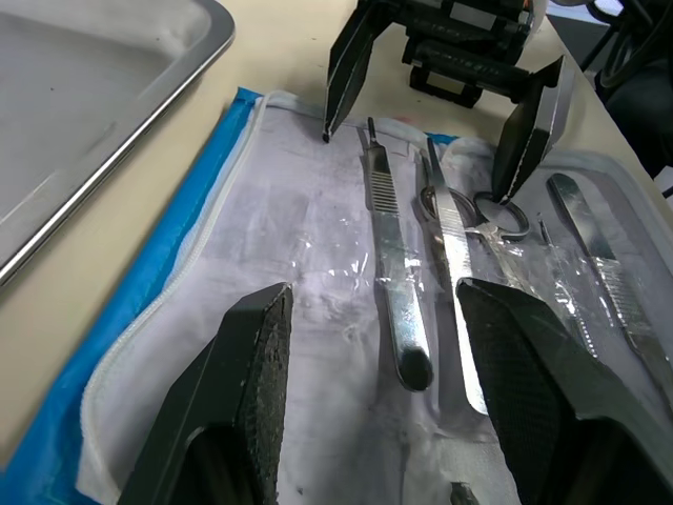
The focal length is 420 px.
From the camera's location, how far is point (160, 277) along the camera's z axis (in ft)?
0.375

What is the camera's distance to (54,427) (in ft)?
0.273

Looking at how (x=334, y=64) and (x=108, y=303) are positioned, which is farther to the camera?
(x=334, y=64)

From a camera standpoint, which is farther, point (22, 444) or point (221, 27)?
point (221, 27)

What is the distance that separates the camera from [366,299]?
121 mm

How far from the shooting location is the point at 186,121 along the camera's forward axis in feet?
0.586

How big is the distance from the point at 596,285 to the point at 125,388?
0.485 feet

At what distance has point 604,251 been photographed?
15.7 cm

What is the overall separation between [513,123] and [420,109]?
0.171ft

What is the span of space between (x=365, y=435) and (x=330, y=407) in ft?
0.033

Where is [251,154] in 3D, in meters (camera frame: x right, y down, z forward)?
(-0.032, -0.037, 0.156)

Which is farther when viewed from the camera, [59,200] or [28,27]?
[28,27]

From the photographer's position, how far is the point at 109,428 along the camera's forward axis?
8.2cm

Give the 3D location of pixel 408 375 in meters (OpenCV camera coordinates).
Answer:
(0.018, 0.031, 0.106)

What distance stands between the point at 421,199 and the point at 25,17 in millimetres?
227

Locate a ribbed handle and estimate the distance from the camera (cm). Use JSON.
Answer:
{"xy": [395, 274], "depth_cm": 12.9}

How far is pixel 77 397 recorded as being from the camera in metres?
0.088

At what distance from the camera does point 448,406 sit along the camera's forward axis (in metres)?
0.103
